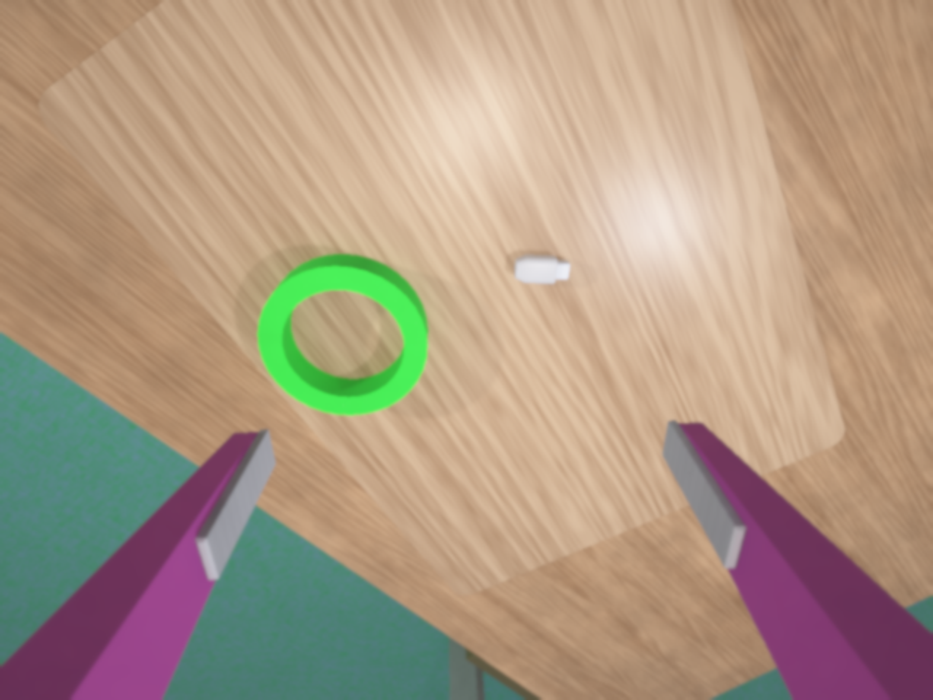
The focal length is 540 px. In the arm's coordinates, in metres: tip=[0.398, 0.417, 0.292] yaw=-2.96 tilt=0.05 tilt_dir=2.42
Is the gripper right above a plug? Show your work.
Plug: pixel (541, 269)
Where the gripper would land: (449, 187)
Error right in the picture ≈ 0.056 m
Error up in the picture ≈ -0.049 m
Picture right, in the arm's axes = (cos(yaw), sin(yaw)) = (cos(-2.96), sin(-2.96)) = (-0.984, -0.181)
Picture up, in the arm's axes = (-sin(yaw), cos(yaw)) = (0.181, -0.984)
Move = error right × picture right + error up × picture up = 0.056 × (-0.984, -0.181) + (-0.049) × (0.181, -0.984) = (-0.064, 0.038) m
Goal = tip + move = (0.398, 0.417) + (-0.064, 0.038) = (0.334, 0.455) m
Length of the move = √((-0.064)² + 0.038²) = 0.074 m
Lined up (within 0.02 m)? 0.074 ≥ 0.02, so no
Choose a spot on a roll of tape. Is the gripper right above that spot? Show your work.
Roll of tape: pixel (319, 381)
Where the gripper would land: (449, 187)
Error right in the picture ≈ -0.091 m
Error up in the picture ≈ -0.123 m
Picture right, in the arm's axes = (cos(yaw), sin(yaw)) = (cos(-2.96), sin(-2.96)) = (-0.984, -0.181)
Picture up, in the arm's axes = (-sin(yaw), cos(yaw)) = (0.181, -0.984)
Move = error right × picture right + error up × picture up = -0.091 × (-0.984, -0.181) + (-0.123) × (0.181, -0.984) = (0.067, 0.138) m
Goal = tip + move = (0.398, 0.417) + (0.067, 0.138) = (0.465, 0.555) m
Length of the move = √(0.067² + 0.138²) = 0.153 m
Lined up (within 0.02 m)? 0.153 ≥ 0.02, so no
